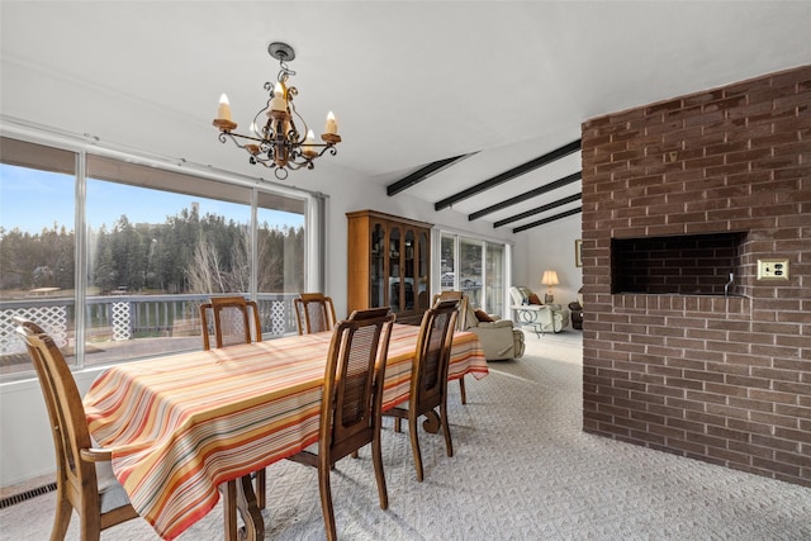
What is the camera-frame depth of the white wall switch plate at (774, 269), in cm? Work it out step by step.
Opposite edges: (756, 270), (789, 270)
Actual size across the line of sight ~ 18.7 cm
Apparent size = 789 - 756 = 33 px
Focal length ~ 380 px
Distance = focal length * actual size / apparent size = 380 * 18.7 / 33 = 215.3 cm
